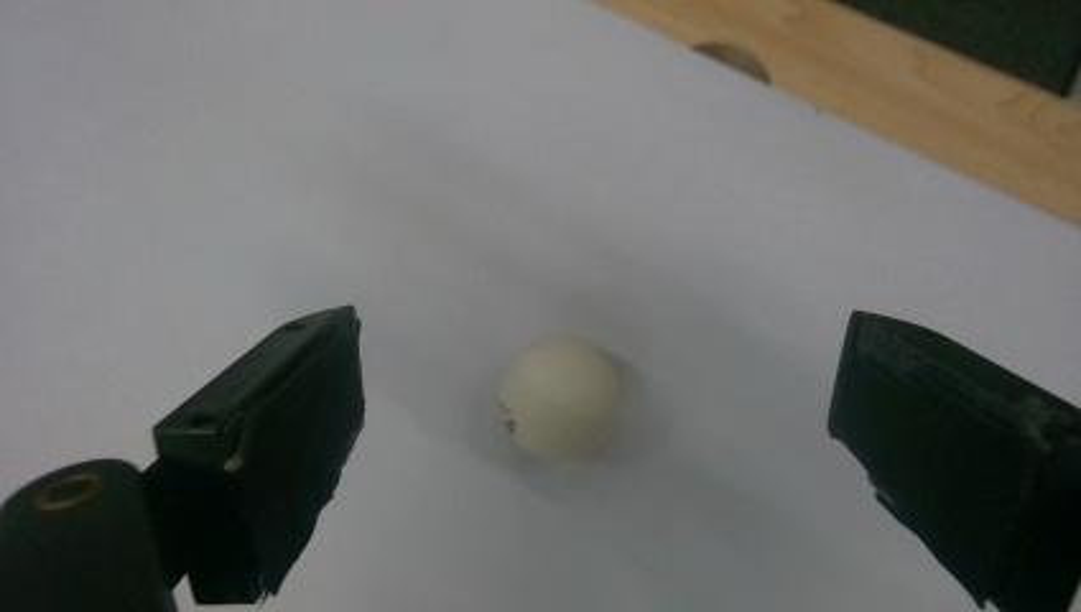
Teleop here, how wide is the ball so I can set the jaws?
3.7 cm
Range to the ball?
17.2 cm
